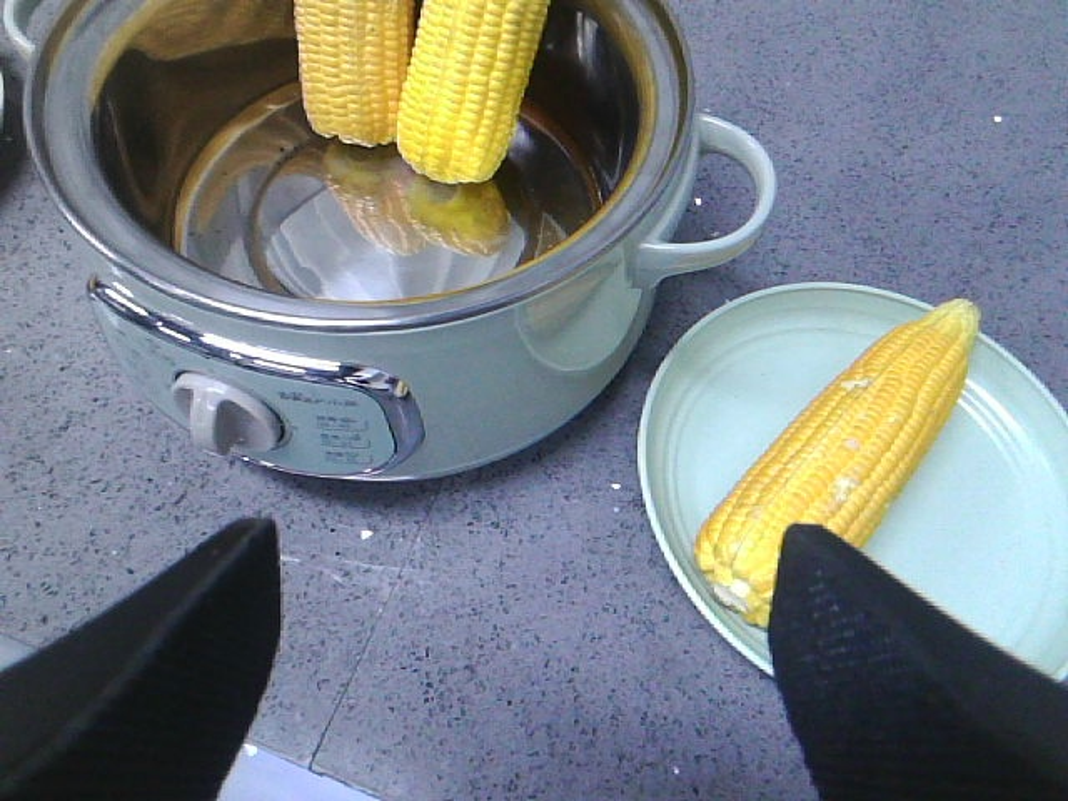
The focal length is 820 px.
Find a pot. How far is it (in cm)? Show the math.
Pixel: (312, 346)
Edge pixels: (87, 240), (753, 240)
Size in pixels = 753 − 87 = 666 px
Physical size ≈ 21.7 cm
Distance = focal length × physical size / size in pixels = 820 × 21.7 / 666 = 26.7 cm
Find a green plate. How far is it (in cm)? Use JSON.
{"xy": [973, 534], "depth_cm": 36.0}
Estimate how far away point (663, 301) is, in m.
0.428
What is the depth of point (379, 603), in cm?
34.1
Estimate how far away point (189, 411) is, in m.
0.283
